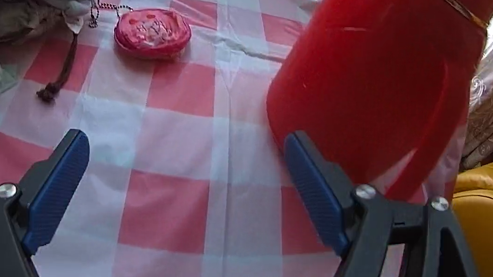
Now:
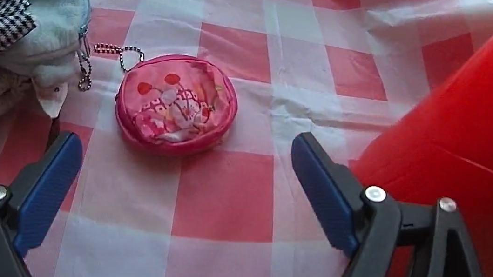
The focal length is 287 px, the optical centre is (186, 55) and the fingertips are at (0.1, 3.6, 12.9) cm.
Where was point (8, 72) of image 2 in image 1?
[48, 6]
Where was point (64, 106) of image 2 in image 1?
[81, 33]
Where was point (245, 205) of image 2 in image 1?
[195, 93]
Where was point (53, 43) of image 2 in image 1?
out of view
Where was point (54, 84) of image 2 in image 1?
[78, 14]
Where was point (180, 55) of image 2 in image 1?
[157, 8]
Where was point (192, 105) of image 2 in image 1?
[162, 28]
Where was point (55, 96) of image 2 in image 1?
[77, 23]
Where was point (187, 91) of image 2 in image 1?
[159, 21]
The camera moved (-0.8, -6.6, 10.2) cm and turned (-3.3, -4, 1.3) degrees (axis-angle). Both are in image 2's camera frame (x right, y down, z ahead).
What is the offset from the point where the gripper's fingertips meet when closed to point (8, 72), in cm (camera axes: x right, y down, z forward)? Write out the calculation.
Same point in image 1: (48, 6)
Lens distortion: too large to triangulate
Depth by eye ≈ 14.2 cm
Right of the camera ≈ -10.3 cm
Down from the camera ≈ 1.0 cm
Offset = (right, down, depth) - fingertips = (-10.3, 1.0, 14.2) - (0.1, 3.6, 12.9) = (-10.4, -2.6, 1.3) cm
Would closing now pinch that exact spot? no
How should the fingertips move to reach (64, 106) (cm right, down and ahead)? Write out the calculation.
Same point in image 1: (81, 33)
Lens distortion: significant, but it mostly cancels in the depth
Without the rotation = (81, 33) rotated by (3.3, 4, -1.3) degrees = (102, 19)
Shift in y = 19 - 106 = -87 px
Pixels from centre = 19 - 55 = -36 px
Depth = (focal length · move down - pixels from centre · move ahead) / shift = (287 · (-6.6) - (-36) · 10.2) / (-87) = (-1894.2 - (-367.2)) / (-87) = -1527 / (-87) = 17.6 cm
Right of the camera ≈ -8.0 cm
Down from the camera ≈ 3.3 cm
Offset = (right, down, depth) - fingertips = (-8.0, 3.3, 17.6) - (0.1, 3.6, 12.9) = (-8.1, -0.3, 4.7) cm
Would closing now pinch that exact spot? no
